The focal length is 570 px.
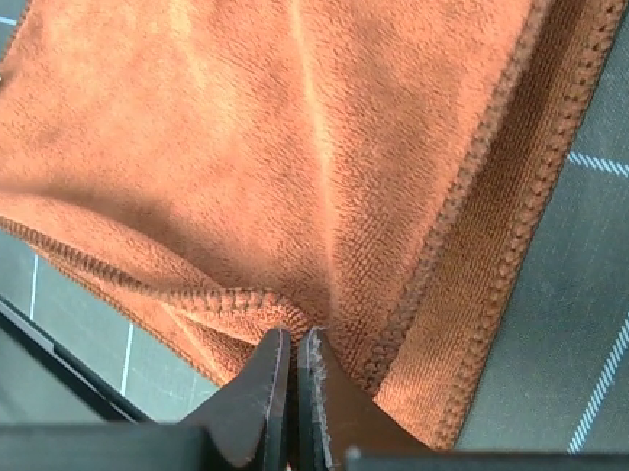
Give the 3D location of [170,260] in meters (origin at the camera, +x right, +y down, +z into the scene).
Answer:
(-0.054, 0.009, 0.211)

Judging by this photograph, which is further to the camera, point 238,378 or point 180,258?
point 180,258

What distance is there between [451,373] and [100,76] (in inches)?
8.44

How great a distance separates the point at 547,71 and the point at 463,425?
11.1cm

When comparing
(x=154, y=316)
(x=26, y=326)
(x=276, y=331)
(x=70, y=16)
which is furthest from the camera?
(x=26, y=326)

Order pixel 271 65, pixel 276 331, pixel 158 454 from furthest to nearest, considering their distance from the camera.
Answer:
pixel 271 65, pixel 276 331, pixel 158 454

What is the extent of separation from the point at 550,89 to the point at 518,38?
0.017 meters

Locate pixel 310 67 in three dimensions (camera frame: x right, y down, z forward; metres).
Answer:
(-0.001, -0.056, 0.195)

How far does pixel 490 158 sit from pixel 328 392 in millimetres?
100

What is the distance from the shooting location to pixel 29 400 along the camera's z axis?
14.57 inches

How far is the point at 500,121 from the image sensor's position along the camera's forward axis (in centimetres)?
16.4

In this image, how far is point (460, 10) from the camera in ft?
0.565

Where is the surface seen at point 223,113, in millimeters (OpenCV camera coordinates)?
(-36, -48, 227)

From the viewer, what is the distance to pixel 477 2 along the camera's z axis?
0.169m

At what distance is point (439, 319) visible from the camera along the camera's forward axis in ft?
0.592

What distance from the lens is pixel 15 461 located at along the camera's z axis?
32mm

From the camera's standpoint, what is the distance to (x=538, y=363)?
0.550 feet

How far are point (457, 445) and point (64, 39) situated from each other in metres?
0.269

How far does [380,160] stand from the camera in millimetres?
182

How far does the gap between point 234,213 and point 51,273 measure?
0.182 metres

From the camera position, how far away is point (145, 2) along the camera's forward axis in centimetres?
25.6

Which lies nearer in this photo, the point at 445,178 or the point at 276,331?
the point at 276,331

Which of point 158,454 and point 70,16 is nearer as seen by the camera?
point 158,454
